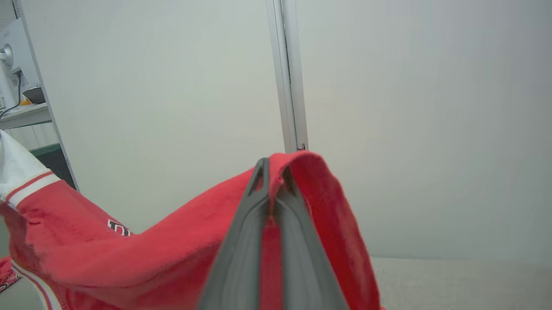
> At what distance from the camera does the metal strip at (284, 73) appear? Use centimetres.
55.6 centimetres
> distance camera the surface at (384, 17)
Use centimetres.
45.9 centimetres
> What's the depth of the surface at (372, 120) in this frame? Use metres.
0.523 metres
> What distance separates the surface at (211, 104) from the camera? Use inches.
24.9 inches
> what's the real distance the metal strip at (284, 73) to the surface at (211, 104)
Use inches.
9.5 inches
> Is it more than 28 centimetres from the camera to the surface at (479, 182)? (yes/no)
yes
